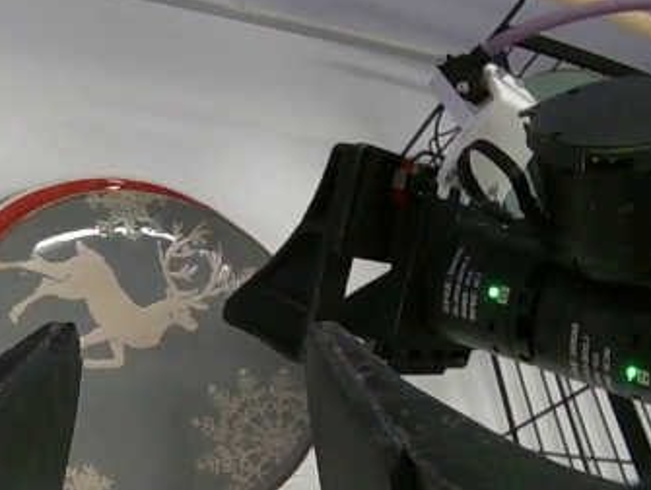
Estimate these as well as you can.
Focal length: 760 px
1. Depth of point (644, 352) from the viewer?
29.0 cm
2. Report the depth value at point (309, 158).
65.0 cm
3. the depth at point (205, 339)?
44.2 cm
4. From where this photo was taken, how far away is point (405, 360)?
35.2 cm
